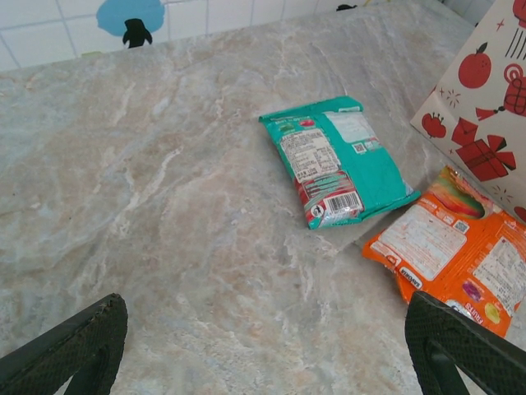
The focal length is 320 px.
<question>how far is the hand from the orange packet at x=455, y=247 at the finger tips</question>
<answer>265 millimetres from the fingertips.</answer>
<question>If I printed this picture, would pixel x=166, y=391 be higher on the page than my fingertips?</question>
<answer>No.</answer>
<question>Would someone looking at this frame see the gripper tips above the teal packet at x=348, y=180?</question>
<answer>No.</answer>
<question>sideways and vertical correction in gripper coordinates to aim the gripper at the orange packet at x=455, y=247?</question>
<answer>Move the gripper 176 millimetres to the right and 101 millimetres down.</answer>
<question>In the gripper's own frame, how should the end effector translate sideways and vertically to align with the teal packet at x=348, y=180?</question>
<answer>The alignment correction needed for the teal packet at x=348, y=180 in the tool frame is 83 millimetres to the right and 58 millimetres down.</answer>
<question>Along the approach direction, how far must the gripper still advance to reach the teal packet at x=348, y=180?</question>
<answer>Roughly 223 millimetres ahead of the tips.</answer>
